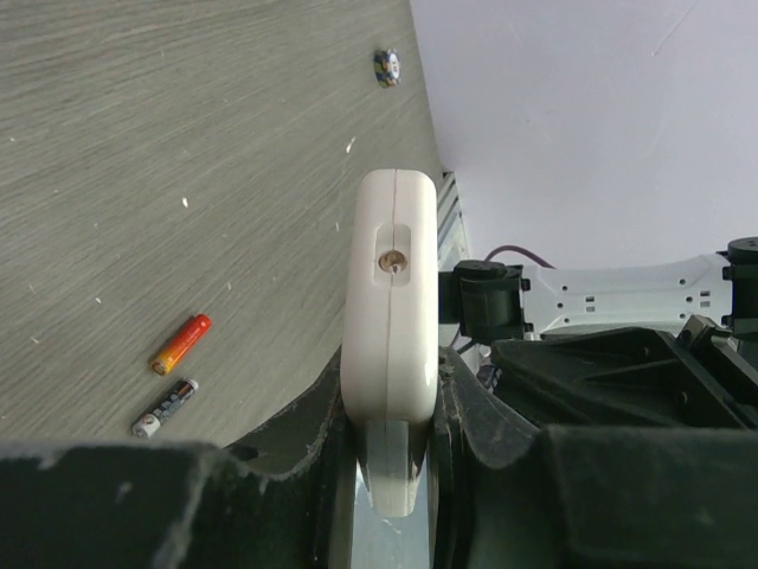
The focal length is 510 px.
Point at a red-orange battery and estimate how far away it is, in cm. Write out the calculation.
Position in the image: (177, 349)
Endpoints: (156, 371), (205, 317)
Size in pixels = sqrt((205 - 156)**2 + (371 - 317)**2) = 73 px
Real size ~ 4.2 cm
Distance = focal length * real size / size in pixels = 510 * 4.2 / 73 = 29.3 cm
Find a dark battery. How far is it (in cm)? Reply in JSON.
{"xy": [159, 414], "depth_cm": 27.2}
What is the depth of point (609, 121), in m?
0.725
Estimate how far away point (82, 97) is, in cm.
24.3
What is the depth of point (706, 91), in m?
0.671
